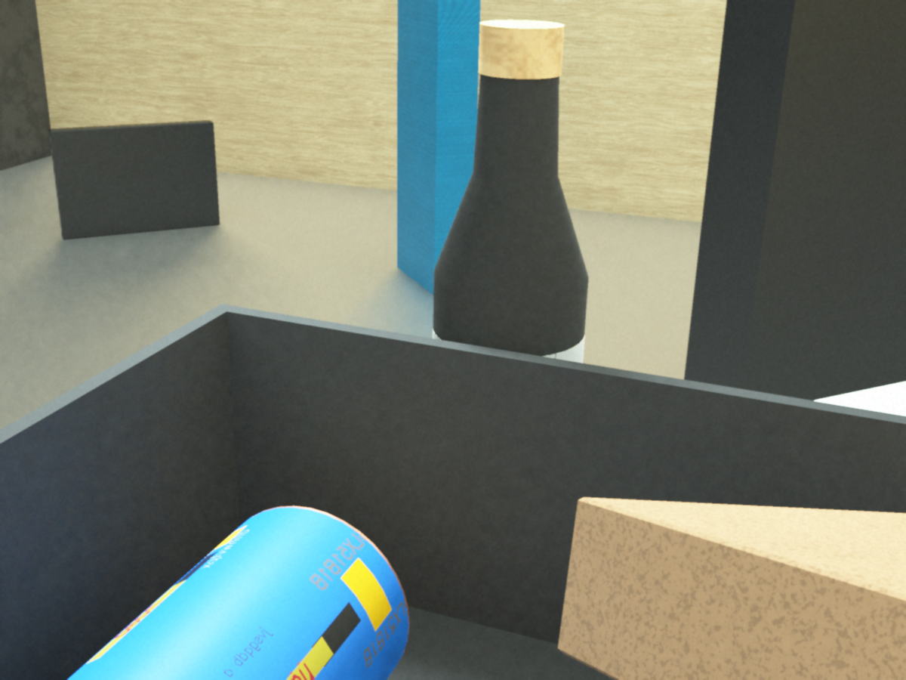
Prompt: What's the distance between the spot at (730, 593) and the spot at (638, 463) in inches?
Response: 7.2

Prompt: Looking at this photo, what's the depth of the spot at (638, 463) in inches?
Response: 14.7

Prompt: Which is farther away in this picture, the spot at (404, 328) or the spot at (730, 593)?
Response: spot at (404, 328)

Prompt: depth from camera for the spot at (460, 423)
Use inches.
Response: 15.5

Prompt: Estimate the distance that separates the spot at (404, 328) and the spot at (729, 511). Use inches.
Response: 95.3

